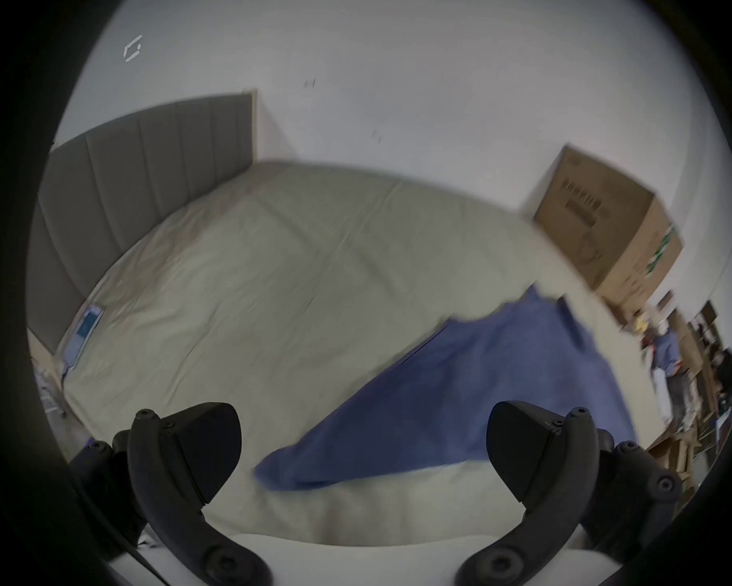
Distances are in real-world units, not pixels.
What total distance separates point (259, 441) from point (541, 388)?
458 mm

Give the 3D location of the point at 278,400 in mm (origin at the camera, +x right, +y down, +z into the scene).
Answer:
(-112, 138, 254)

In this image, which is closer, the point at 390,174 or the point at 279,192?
the point at 279,192

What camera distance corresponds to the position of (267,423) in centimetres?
23.1

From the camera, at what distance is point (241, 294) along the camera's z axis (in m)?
0.356

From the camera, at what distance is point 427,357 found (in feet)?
1.077

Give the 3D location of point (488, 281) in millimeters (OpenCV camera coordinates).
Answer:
(302, -27, 504)

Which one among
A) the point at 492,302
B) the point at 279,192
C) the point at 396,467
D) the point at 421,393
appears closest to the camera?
the point at 396,467

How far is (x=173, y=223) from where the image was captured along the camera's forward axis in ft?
1.537

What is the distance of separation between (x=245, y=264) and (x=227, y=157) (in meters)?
0.674

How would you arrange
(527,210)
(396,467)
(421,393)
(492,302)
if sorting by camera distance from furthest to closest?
(527,210), (492,302), (421,393), (396,467)

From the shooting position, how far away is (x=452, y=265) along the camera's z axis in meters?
0.522

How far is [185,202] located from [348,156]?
727mm

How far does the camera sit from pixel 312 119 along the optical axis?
0.810 meters

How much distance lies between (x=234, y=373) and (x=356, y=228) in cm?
43.0

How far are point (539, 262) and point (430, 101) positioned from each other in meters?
0.793

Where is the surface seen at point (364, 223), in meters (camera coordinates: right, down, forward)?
(-0.004, -0.186, 0.583)

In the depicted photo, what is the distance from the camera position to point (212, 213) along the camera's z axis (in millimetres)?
525

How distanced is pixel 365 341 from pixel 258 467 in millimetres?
232

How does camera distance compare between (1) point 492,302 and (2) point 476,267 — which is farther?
(2) point 476,267

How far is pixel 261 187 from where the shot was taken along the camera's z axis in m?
0.673

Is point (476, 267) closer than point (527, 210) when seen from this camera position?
Yes

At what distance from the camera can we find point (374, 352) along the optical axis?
32.9 cm
